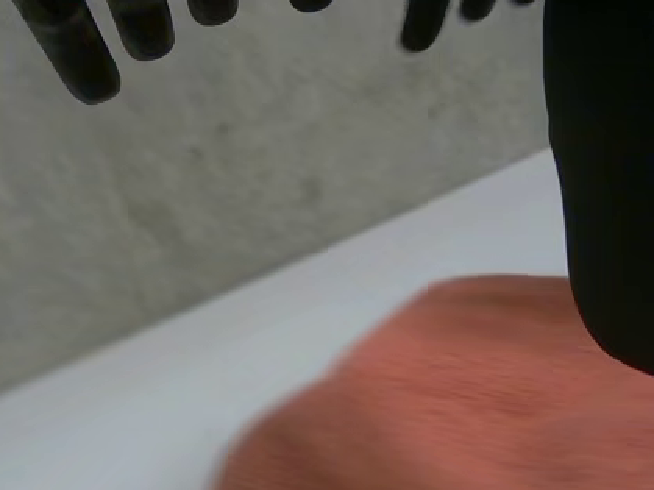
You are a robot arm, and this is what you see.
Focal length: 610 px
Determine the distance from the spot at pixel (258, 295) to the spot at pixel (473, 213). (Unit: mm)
Roughly 255 mm.

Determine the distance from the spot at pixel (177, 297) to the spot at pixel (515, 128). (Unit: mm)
Roughly 521 mm.

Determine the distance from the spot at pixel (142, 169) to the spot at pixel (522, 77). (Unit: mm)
Roughly 544 mm.

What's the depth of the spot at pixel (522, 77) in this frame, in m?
Roughly 0.858 m.

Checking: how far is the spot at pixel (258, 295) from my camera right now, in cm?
Roughly 63.0 cm.

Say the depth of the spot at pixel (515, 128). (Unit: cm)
Roughly 85.7 cm.

